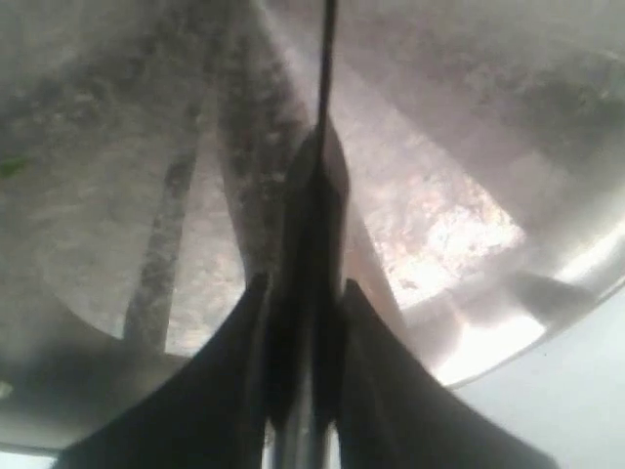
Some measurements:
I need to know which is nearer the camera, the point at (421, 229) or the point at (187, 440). point at (187, 440)
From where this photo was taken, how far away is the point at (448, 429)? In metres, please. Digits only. 0.067
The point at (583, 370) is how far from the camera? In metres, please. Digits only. 0.187
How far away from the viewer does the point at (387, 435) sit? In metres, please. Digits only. 0.065
